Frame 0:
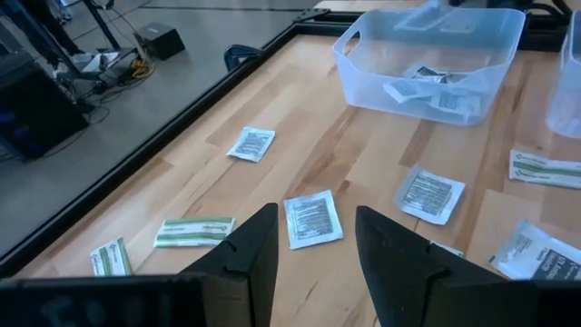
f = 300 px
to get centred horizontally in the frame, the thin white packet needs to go left.
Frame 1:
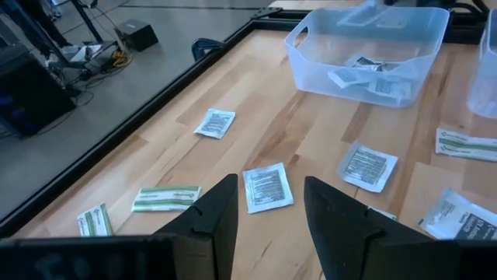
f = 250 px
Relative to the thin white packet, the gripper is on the left.
